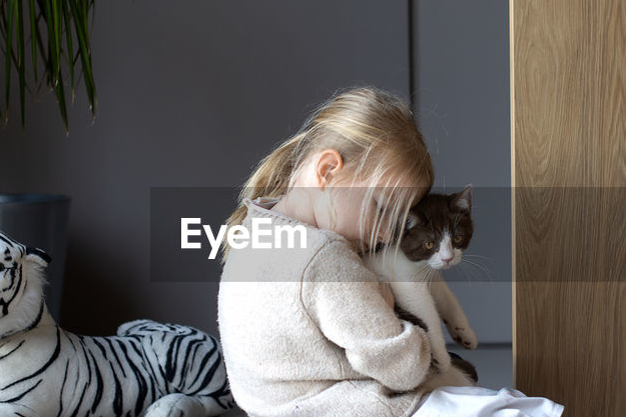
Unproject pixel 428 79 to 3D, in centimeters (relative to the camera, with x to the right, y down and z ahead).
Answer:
(31, -35, 299)

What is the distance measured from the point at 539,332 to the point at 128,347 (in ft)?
2.64

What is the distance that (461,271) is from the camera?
3026 mm

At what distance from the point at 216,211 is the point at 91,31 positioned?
1.86ft

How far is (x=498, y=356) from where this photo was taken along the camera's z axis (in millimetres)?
2814

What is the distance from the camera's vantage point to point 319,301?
63.5 inches

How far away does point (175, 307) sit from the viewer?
9.77 ft

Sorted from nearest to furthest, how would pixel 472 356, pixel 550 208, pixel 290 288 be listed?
1. pixel 290 288
2. pixel 550 208
3. pixel 472 356

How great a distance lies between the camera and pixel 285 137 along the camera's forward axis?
296 cm

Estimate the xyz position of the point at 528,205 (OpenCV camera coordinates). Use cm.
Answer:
(38, -1, 192)

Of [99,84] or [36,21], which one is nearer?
[36,21]

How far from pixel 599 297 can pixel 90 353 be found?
3.14 ft

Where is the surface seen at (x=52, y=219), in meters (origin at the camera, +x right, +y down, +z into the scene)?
(-0.58, 0.02, 2.48)

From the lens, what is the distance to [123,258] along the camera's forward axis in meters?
2.95

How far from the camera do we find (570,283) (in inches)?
76.8

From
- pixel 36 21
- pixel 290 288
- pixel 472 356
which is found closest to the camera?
pixel 290 288

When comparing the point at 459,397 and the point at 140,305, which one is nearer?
the point at 459,397

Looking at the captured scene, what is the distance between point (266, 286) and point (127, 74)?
1.42 meters

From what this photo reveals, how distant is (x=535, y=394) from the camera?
196cm

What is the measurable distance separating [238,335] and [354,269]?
207 millimetres

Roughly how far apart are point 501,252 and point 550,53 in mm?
1160

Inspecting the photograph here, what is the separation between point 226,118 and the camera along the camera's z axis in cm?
296

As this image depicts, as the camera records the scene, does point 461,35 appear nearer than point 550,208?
No
